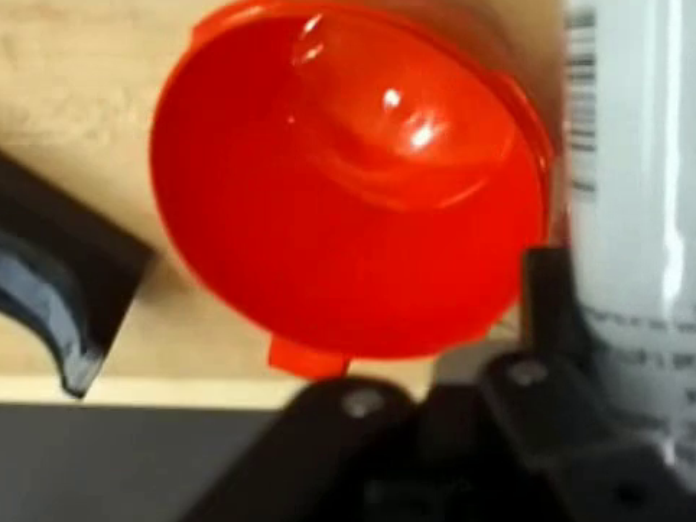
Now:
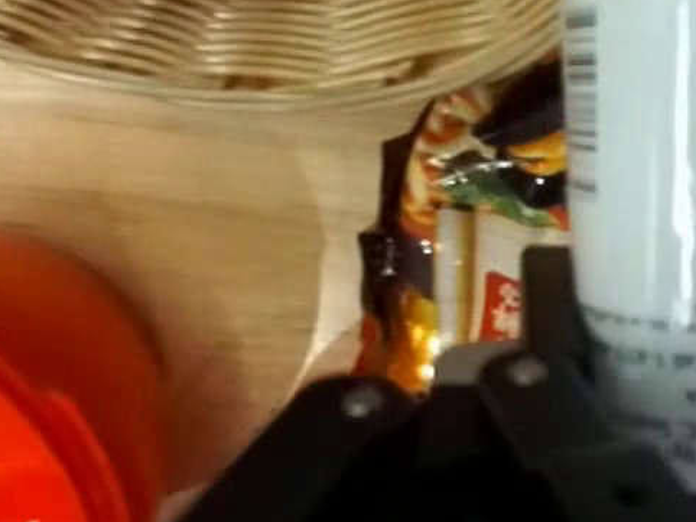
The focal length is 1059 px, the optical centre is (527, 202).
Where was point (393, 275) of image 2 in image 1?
out of view
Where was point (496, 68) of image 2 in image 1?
out of view
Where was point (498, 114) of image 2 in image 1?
out of view
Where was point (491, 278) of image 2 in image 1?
out of view
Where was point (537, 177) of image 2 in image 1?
out of view
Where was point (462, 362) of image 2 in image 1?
on the gripper
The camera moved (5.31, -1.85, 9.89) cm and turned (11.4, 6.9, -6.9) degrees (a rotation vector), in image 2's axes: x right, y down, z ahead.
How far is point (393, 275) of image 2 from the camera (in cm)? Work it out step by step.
In image 1: out of view, so can't triangulate
Depth ~ 25.2 cm
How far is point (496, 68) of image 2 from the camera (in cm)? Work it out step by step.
In image 1: out of view, so can't triangulate
Depth ~ 21.4 cm
